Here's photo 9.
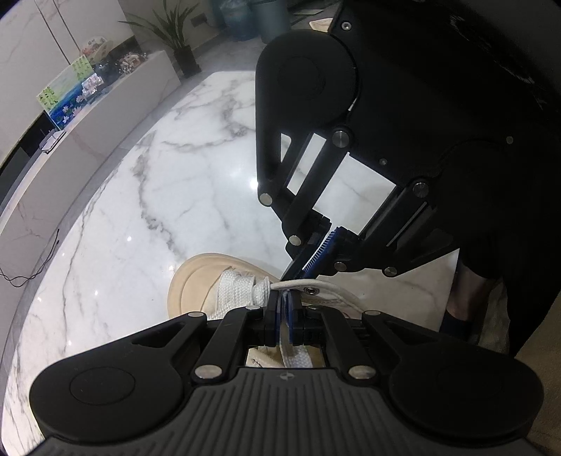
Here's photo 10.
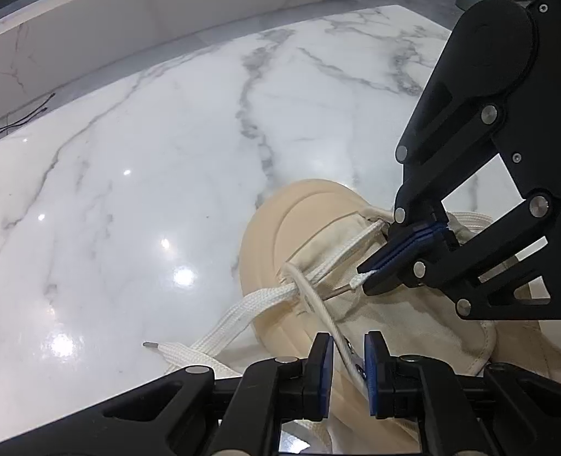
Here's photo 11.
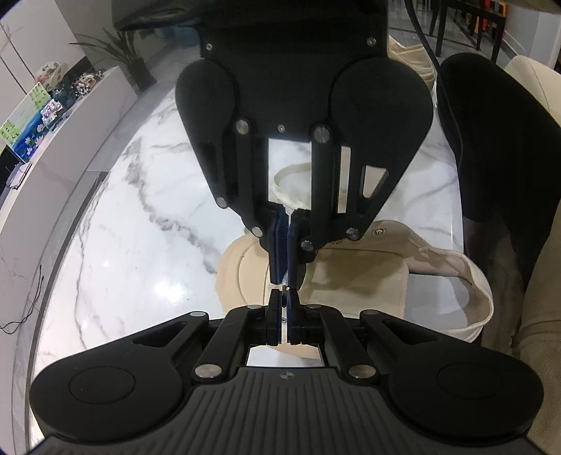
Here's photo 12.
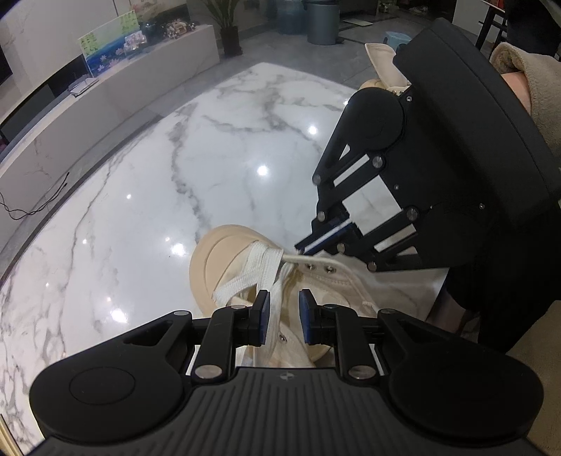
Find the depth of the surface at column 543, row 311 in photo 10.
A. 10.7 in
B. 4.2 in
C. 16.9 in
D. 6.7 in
B. 4.2 in
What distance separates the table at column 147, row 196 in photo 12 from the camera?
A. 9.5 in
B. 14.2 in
B. 14.2 in
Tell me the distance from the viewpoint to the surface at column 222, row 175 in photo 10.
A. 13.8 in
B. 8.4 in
A. 13.8 in
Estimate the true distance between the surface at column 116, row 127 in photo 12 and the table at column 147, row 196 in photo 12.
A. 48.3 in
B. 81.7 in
A. 48.3 in
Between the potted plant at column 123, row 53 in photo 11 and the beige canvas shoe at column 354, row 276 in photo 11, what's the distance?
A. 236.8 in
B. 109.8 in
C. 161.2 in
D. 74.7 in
D. 74.7 in
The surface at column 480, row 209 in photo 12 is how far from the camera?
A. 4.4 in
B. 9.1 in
A. 4.4 in
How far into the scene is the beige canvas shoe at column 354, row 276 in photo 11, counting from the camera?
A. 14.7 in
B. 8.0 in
B. 8.0 in
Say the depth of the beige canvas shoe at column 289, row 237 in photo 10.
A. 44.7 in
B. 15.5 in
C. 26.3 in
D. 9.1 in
D. 9.1 in
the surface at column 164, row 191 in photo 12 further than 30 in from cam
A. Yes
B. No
B. No
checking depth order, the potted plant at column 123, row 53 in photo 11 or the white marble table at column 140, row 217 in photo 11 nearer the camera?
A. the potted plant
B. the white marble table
B. the white marble table
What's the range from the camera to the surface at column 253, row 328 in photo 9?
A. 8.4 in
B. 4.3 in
B. 4.3 in
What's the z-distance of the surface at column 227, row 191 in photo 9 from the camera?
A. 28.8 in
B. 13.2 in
B. 13.2 in
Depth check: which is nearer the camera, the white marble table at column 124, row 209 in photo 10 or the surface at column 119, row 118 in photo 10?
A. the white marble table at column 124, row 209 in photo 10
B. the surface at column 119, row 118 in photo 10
A. the white marble table at column 124, row 209 in photo 10
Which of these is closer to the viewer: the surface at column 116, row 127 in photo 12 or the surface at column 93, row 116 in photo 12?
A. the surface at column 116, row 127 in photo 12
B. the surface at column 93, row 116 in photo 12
B. the surface at column 93, row 116 in photo 12
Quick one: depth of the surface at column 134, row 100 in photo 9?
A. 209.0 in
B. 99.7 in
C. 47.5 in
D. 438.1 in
C. 47.5 in
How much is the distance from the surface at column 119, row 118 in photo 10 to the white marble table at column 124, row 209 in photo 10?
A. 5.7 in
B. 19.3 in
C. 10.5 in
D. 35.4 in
A. 5.7 in
